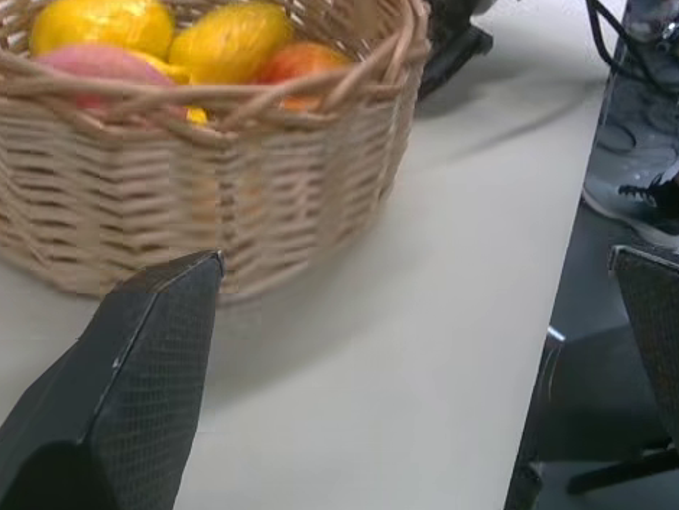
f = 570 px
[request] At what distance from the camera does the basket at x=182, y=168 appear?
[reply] 17.3 centimetres
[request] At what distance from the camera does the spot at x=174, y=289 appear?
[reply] 7.9 centimetres
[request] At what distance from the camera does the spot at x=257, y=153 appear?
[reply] 17.3 centimetres
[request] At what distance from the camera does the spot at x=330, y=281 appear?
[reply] 25.2 centimetres
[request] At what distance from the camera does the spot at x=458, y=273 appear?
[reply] 26.7 centimetres
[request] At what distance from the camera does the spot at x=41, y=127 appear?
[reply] 16.8 centimetres
